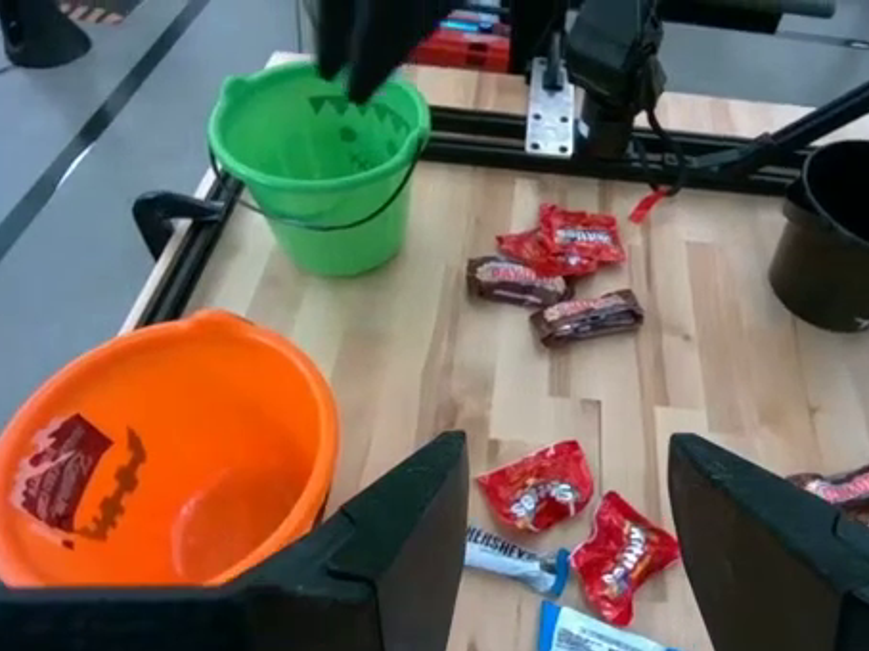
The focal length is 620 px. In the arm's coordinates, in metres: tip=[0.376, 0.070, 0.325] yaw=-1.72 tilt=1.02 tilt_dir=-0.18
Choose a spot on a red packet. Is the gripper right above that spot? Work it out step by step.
Red packet: at (626, 552)
Going straight down, the gripper lands: below the image
Offset right in the image ≈ 0.080 m
Offset up in the image ≈ 0.099 m
Image right, in the arm's axes = (cos(yaw), sin(yaw)) = (cos(-1.72), sin(-1.72)) = (-0.149, -0.989)
Image up, in the arm's axes = (-sin(yaw), cos(yaw)) = (0.989, -0.149)
Move = offset right × image right + offset up × image up = 0.080 × (-0.149, -0.989) + 0.099 × (0.989, -0.149) = (0.086, -0.094) m
Target = tip + move = (0.376, 0.070) + (0.086, -0.094) = (0.462, -0.024) m
Distance to move = √(0.086² + (-0.094)²) = 0.127 m
Lined up (within 0.02 m)? 0.127 ≥ 0.02, so no
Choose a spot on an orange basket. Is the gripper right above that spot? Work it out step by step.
Orange basket: at (157, 475)
Going straight down, the gripper lands: below the image
Offset right in the image ≈ -0.228 m
Offset up in the image ≈ 0.133 m
Image right, in the arm's axes = (cos(yaw), sin(yaw)) = (cos(-1.72), sin(-1.72)) = (-0.149, -0.989)
Image up, in the arm's axes = (-sin(yaw), cos(yaw)) = (0.989, -0.149)
Move = offset right × image right + offset up × image up = -0.228 × (-0.149, -0.989) + 0.133 × (0.989, -0.149) = (0.166, 0.206) m
Target = tip + move = (0.376, 0.070) + (0.166, 0.206) = (0.542, 0.276) m
Distance to move = √(0.166² + 0.206²) = 0.265 m
Lined up (within 0.02 m)? 0.265 ≥ 0.02, so no
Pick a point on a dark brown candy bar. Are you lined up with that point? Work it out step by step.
Dark brown candy bar: at (579, 318)
Going straight down, the gripper lands: below the image
Offset right in the image ≈ 0.059 m
Offset up in the image ≈ 0.297 m
Image right, in the arm's axes = (cos(yaw), sin(yaw)) = (cos(-1.72), sin(-1.72)) = (-0.149, -0.989)
Image up, in the arm's axes = (-sin(yaw), cos(yaw)) = (0.989, -0.149)
Move = offset right × image right + offset up × image up = 0.059 × (-0.149, -0.989) + 0.297 × (0.989, -0.149) = (0.285, -0.103) m
Target = tip + move = (0.376, 0.070) + (0.285, -0.103) = (0.661, -0.033) m
Distance to move = √(0.285² + (-0.103)²) = 0.303 m
Lined up (within 0.02 m)? 0.303 ≥ 0.02, so no
